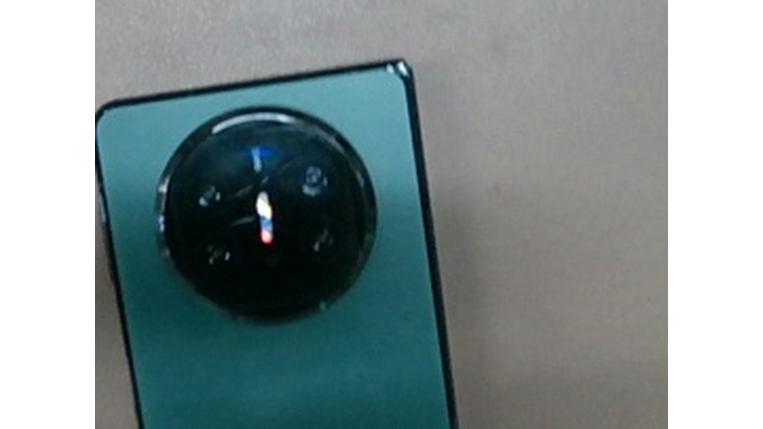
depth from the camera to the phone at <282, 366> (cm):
18.0
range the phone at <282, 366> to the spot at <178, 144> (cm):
5.3
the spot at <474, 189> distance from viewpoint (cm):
19.3
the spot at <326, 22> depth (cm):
18.3
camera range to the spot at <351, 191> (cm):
17.5
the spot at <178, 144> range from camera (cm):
17.0
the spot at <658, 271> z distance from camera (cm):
20.0
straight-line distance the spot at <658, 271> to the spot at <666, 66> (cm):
4.7
